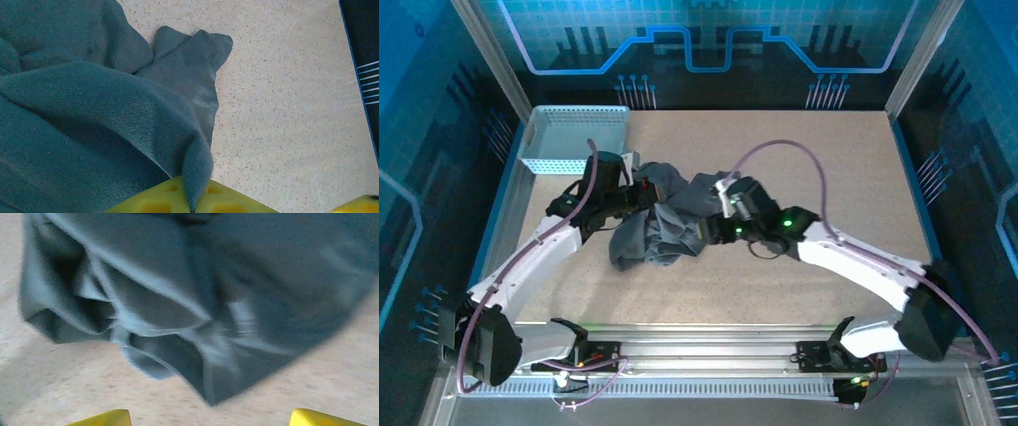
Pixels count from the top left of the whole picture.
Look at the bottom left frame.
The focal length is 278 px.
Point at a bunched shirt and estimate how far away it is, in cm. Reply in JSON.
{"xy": [190, 268], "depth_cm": 20.4}
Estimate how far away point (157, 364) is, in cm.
27.2
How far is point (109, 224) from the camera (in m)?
0.158
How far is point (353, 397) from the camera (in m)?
0.226
